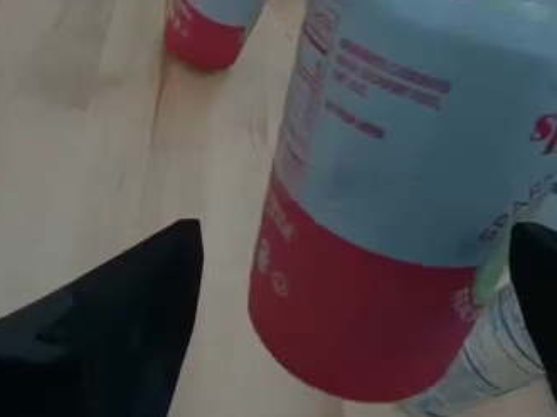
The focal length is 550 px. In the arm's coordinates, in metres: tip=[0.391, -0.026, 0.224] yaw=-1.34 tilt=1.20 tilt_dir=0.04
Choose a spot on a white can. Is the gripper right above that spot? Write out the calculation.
White can: at (495, 367)
Going straight down, the gripper lands at: (339, 282)
Error right in the image ≈ 0.170 m
Error up in the image ≈ 0.070 m, ignoring height (the point only appears below the landing spot because of the viewpoint)
Image right, in the arm's axes = (cos(yaw), sin(yaw)) = (cos(-1.34), sin(-1.34)) = (0.229, -0.973)
Image up, in the arm's axes = (-sin(yaw), cos(yaw)) = (0.973, 0.229)
Move = error right * image right + error up * image up = 0.170 * (0.229, -0.973) + 0.070 * (0.973, 0.229) = (0.107, -0.149) m
New position = tip + move = (0.391, -0.026) + (0.107, -0.149) = (0.498, -0.175) m
Length of the move = sqrt(0.107^2 + (-0.149)^2) = 0.183 m
Lined up (within 0.02 m)? 0.183 >= 0.02, so no
